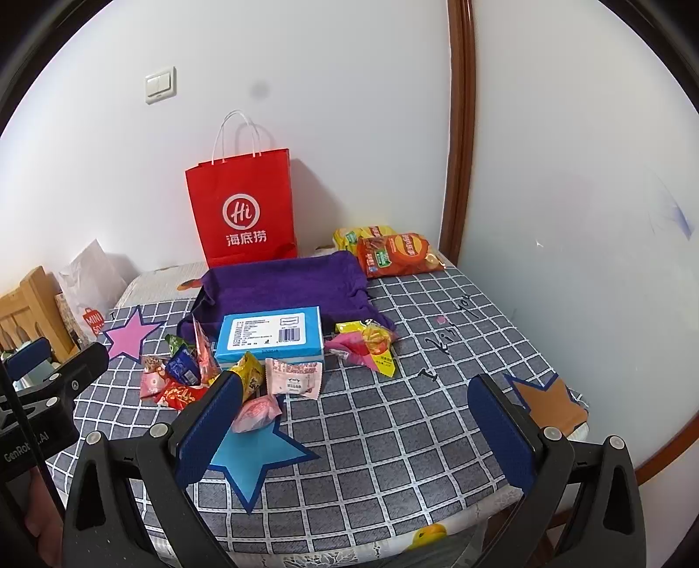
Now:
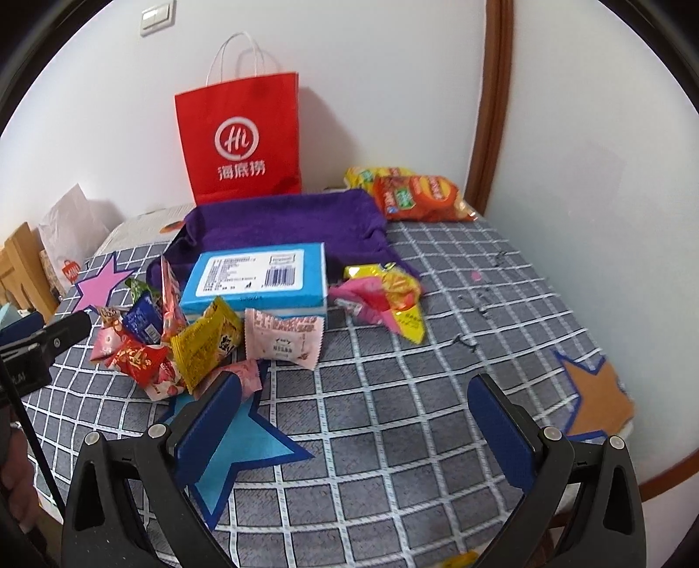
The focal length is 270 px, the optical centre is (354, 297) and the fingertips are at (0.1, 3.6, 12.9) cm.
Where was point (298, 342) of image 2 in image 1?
[305, 380]
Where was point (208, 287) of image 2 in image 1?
[236, 343]
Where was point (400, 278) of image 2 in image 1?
[375, 332]
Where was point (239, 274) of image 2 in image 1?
[258, 333]
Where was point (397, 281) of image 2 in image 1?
[373, 334]
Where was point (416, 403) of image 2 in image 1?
[390, 419]
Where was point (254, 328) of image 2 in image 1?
[273, 372]
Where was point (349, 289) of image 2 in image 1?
[339, 341]
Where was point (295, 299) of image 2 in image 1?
[301, 350]
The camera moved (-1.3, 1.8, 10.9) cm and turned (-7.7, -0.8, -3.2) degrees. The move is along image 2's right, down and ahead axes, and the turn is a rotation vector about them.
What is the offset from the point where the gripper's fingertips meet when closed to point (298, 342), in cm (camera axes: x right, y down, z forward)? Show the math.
In image 1: (305, 380)
Lens distortion: small
Corrected for the turn = (305, 380) rotated by (7.7, 0.8, 3.2) degrees = (307, 339)
Parallax in x = 307 - 298 = 9 px, too small to triangulate
Estimated depth: about 24.9 cm
Right of the camera: about -5.3 cm
Down from the camera: about 4.3 cm
From the fingertips = (right, down, depth) - fingertips = (-5.3, 4.3, 24.9) - (0.1, 3.6, 12.9) = (-5.4, 0.7, 12.0) cm
Between the fingers? no
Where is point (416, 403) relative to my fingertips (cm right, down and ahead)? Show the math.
In image 1: (390, 419)
Lens distortion: small
Corrected for the turn = (390, 419) rotated by (7.7, 0.8, 3.2) degrees = (386, 380)
Parallax in x = 386 - 416 = -30 px
Pixels from centre = 386 - 354 = 32 px
Depth = (focal length * move right - pixels from centre * move ahead) / parallax = (270 * (-1.3) - 32 * 10.9) / (-30) = (-351 - 348.8) / (-30) = -699.8 / (-30) = 23.3 cm
Right of the camera: about 5.7 cm
Down from the camera: about 10.0 cm
From the fingertips = (right, down, depth) - fingertips = (5.7, 10.0, 23.3) - (0.1, 3.6, 12.9) = (5.6, 6.4, 10.4) cm
Between the fingers? no
